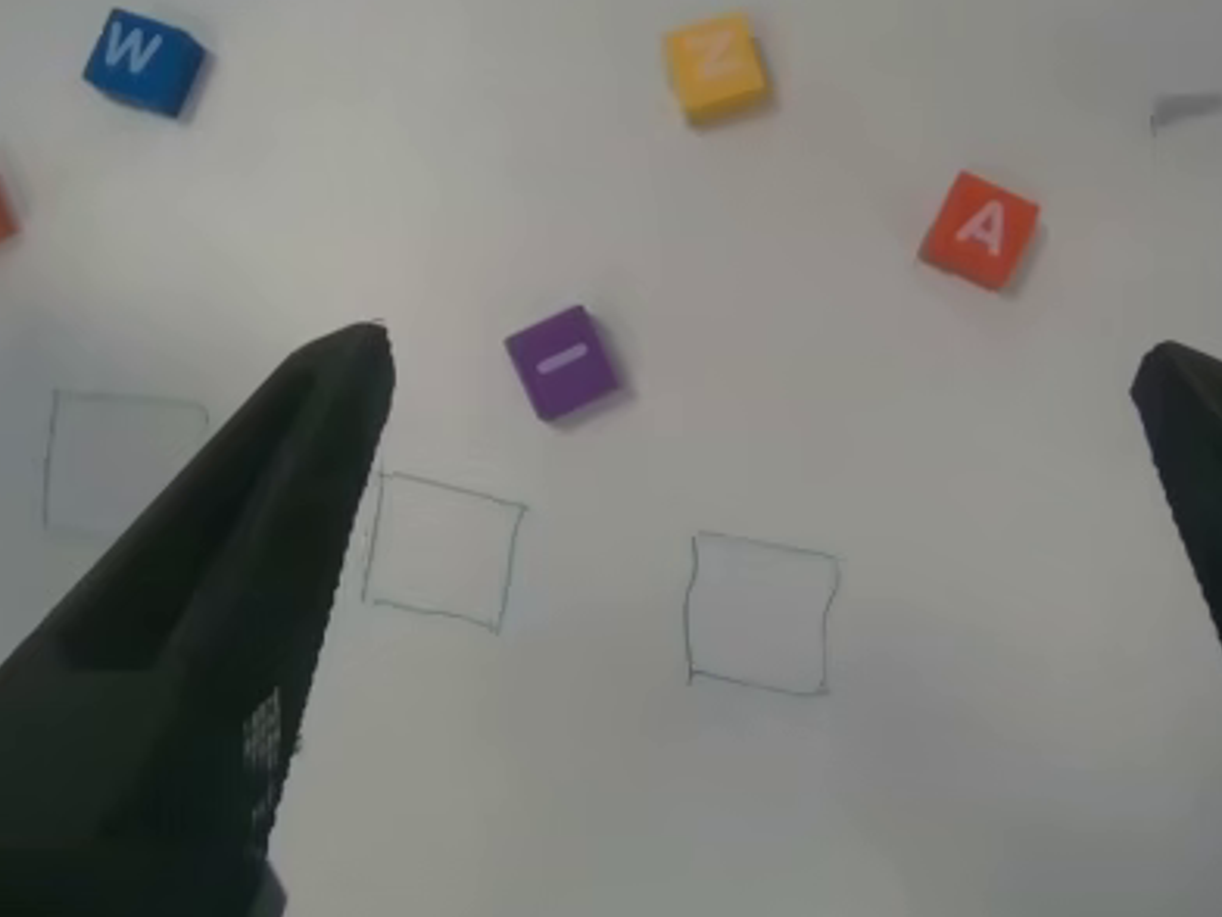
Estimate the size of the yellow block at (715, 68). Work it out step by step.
Real size ~ 3.4 cm
Edge pixels: (701, 22), (730, 114)
Apparent size = sqrt((730 - 701)**2 + (114 - 22)**2) = 96 px
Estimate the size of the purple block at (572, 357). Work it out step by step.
Real size ~ 3.0 cm
Edge pixels: (522, 383), (603, 342)
Apparent size = sqrt((603 - 522)**2 + (383 - 342)**2) = 91 px
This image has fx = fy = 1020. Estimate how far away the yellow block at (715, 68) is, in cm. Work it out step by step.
Distance from the camera = focal length * real size / apparent size = 1020 * 3.4 / 96 = 36.1 cm
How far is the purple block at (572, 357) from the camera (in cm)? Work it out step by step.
Distance from the camera = focal length * real size / apparent size = 1020 * 3.0 / 91 = 33.6 cm
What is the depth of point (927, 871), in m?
0.33
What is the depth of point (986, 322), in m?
0.35
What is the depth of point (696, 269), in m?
0.36
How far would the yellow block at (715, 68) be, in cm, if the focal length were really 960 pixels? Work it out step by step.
Distance from the camera = focal length * real size / apparent size = 960 * 3.4 / 96 = 34.0 cm
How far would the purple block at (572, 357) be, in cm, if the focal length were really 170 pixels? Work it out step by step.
Distance from the camera = focal length * real size / apparent size = 170 * 3.0 / 91 = 5.6 cm
